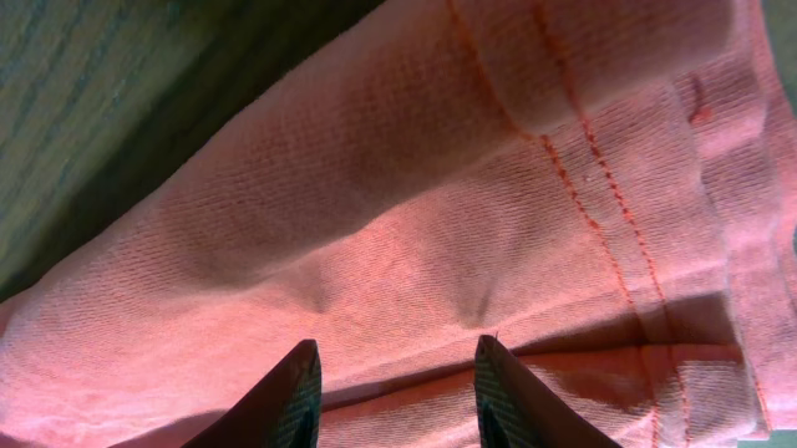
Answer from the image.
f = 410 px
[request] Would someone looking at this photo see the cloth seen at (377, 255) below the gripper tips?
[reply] no
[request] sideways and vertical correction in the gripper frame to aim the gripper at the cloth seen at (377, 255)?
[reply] 0.4 cm left / 2.7 cm up
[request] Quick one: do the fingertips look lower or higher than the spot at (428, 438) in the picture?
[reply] higher
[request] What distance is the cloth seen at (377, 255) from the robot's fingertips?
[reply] 2.8 cm
